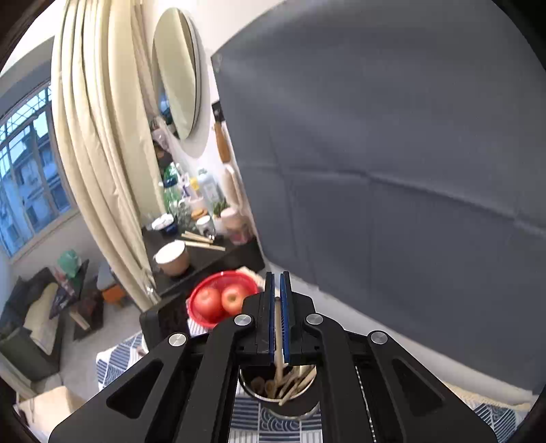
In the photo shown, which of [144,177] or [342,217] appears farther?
[144,177]

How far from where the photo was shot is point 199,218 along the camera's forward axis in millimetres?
774

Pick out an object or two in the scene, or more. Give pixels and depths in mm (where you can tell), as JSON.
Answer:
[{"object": "long wooden stick", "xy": [278, 327]}, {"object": "dark side table", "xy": [204, 258], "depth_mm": 619}, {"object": "red basket", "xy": [192, 314], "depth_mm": 450}, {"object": "metal utensil cup", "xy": [307, 405], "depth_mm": 213}]

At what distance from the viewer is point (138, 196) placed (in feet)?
3.03

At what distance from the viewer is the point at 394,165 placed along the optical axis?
0.723 feet

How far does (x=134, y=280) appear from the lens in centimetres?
99.2

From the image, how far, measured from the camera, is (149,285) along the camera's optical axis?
749 millimetres

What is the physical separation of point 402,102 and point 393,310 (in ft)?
1.13

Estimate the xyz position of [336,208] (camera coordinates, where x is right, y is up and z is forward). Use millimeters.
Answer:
(106, 31, 336)

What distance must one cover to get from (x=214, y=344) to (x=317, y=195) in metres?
0.33

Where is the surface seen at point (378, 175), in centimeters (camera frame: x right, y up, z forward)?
(13.9, 6.7, 24.5)

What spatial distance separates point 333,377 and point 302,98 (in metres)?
0.34

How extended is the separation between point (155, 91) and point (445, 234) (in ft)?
4.37

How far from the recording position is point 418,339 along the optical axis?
293mm

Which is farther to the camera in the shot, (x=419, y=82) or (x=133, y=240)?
(x=133, y=240)

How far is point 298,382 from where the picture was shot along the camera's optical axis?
200 millimetres

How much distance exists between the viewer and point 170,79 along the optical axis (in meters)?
0.78

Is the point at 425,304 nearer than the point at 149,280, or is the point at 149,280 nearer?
the point at 425,304
